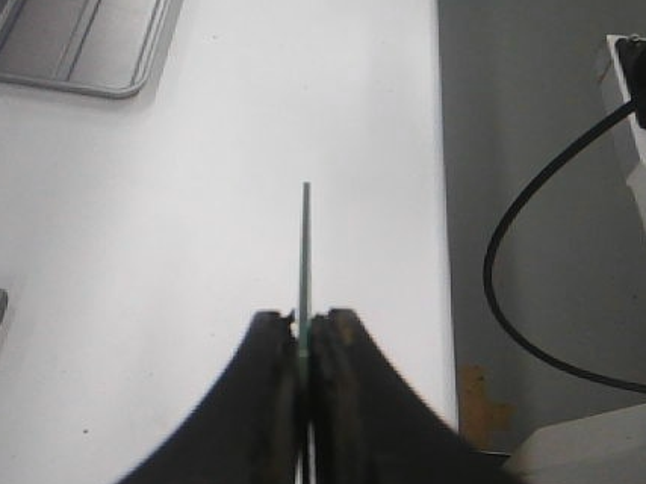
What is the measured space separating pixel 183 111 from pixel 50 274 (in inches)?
4.99

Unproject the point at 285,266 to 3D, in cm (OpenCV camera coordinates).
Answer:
(-2.0, 1.3, 38.8)

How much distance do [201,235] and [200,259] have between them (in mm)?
15

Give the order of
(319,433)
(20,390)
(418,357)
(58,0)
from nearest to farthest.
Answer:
1. (319,433)
2. (20,390)
3. (418,357)
4. (58,0)

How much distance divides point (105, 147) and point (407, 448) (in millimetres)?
364

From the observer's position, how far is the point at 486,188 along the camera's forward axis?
4.533 ft

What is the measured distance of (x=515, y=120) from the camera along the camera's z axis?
148.3 cm

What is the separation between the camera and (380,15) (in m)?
0.51

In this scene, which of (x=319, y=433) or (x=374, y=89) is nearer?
(x=319, y=433)

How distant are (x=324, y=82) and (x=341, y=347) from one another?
1.253ft

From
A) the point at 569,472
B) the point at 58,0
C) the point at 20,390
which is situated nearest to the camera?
the point at 20,390

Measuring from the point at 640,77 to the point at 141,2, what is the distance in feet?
1.08

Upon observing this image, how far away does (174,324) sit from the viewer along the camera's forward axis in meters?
0.36

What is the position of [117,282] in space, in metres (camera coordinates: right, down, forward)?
(-0.101, 0.020, 0.366)

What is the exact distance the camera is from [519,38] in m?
1.61

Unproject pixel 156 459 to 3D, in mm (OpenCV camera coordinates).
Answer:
(-16, 21, 74)

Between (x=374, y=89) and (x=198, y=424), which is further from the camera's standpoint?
(x=374, y=89)

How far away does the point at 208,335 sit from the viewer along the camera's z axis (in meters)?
0.36

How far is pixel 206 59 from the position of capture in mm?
457

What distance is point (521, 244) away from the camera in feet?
4.45

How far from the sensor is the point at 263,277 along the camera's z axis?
1.256 feet

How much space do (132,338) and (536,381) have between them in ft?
3.13

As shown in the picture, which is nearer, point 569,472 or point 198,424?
point 198,424
